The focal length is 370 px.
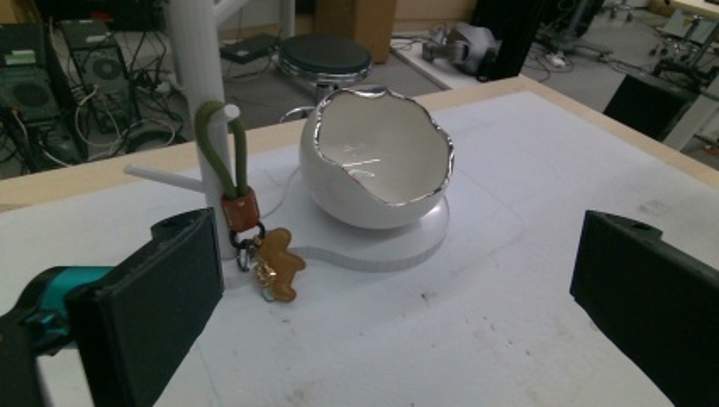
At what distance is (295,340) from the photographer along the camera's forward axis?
268 mm

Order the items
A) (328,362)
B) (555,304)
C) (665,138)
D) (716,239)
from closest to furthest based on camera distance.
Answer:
1. (328,362)
2. (555,304)
3. (716,239)
4. (665,138)

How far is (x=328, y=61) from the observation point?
1169 mm

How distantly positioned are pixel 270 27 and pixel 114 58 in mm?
1166

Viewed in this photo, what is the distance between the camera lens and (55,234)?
0.308 meters

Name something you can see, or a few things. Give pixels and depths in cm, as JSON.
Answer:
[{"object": "amber gingerbread-man charm", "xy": [282, 270], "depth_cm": 29.0}, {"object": "white stand", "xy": [197, 77], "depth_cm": 19.8}]

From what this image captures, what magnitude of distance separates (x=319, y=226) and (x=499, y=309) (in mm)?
171

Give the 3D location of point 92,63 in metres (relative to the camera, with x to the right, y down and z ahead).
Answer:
(-0.963, -0.505, 1.314)

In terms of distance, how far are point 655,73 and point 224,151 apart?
393.3cm

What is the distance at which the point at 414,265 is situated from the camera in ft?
1.090

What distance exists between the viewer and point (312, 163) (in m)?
0.294

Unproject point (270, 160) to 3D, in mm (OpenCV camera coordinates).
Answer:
(-102, -49, 420)

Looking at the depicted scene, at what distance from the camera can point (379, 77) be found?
224.8 centimetres

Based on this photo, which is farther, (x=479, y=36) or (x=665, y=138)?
(x=479, y=36)

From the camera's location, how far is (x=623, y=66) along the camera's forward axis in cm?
307.8

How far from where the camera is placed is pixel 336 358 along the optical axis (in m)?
0.261

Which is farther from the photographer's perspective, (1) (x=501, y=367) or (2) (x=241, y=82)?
(2) (x=241, y=82)

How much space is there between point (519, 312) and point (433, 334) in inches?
3.25
